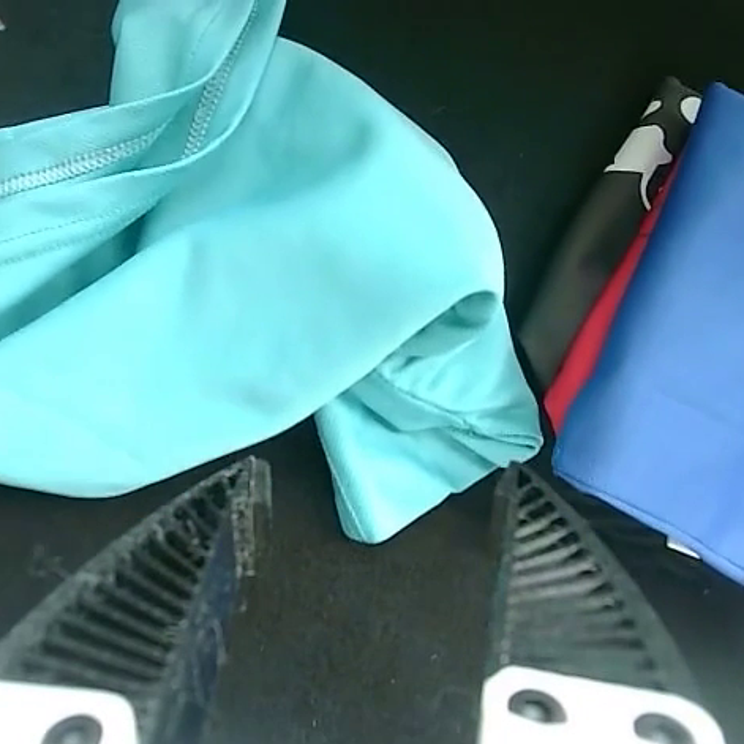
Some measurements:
- Judging by the image, how wide do you think the black shirt located at [583, 255] is?
- 0.9 inches
- Longest visible extent of the black shirt located at [583, 255]?
- 5.1 inches
- What's the depth to the red shirt located at [599, 332]?
- 10.5 inches
